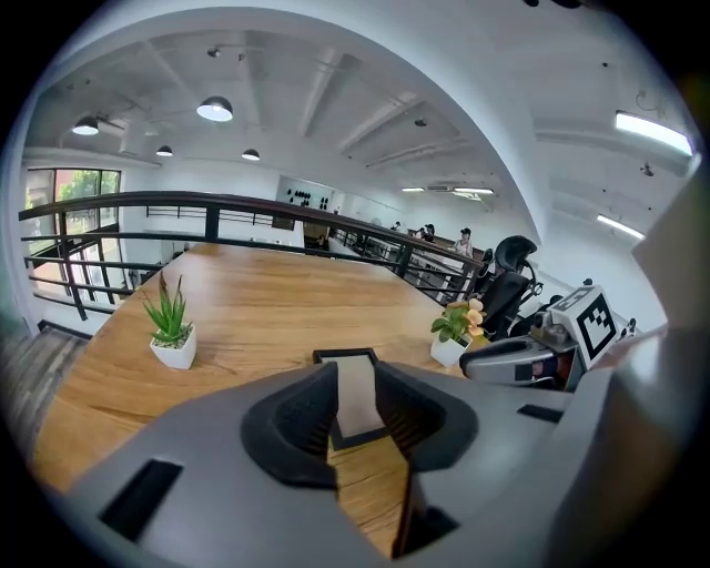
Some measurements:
- Work out how far the spot at pixel (482,359) is from the camera's viewpoint. In inches, please.
= 5.9
- For this image, determine the depth of the spot at pixel (232,274). In inches, please.
= 16.8
- Estimate the camera's range to the spot at pixel (208,202). In inches, please.
= 23.1
- I need to know: is the spot at pixel (509,304) over 20 inches from the camera? True or false?
= True
